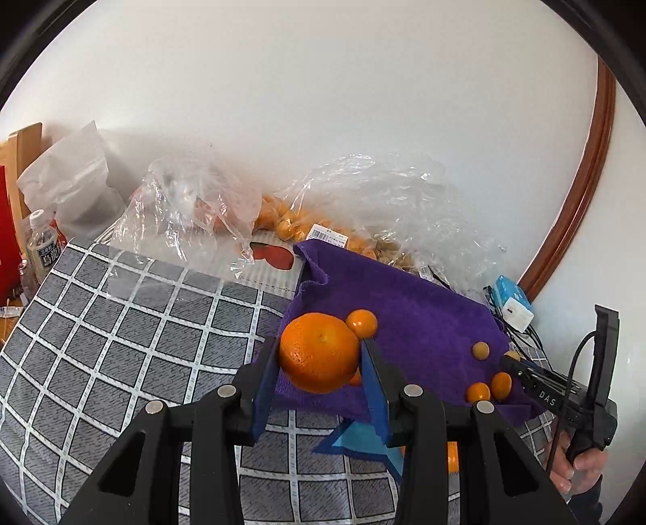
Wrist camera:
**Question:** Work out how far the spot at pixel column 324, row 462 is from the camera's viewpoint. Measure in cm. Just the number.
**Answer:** 14.9

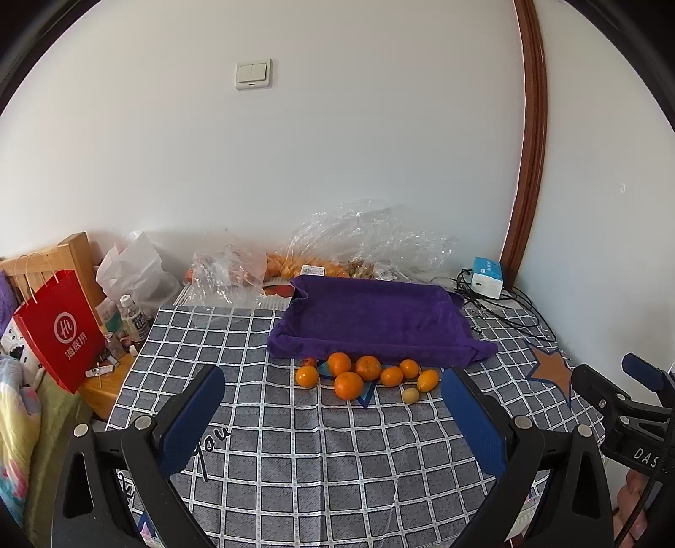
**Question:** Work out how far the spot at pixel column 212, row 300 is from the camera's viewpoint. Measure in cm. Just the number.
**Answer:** 49.7

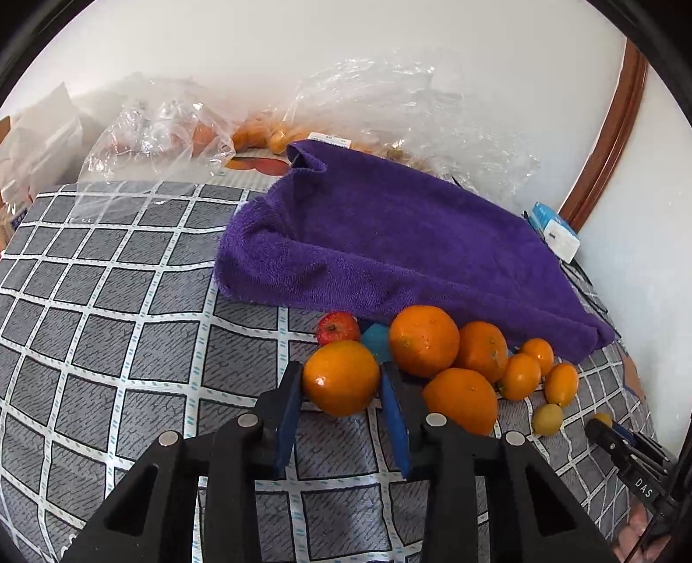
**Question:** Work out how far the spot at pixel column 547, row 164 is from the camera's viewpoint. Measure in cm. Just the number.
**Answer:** 44.9

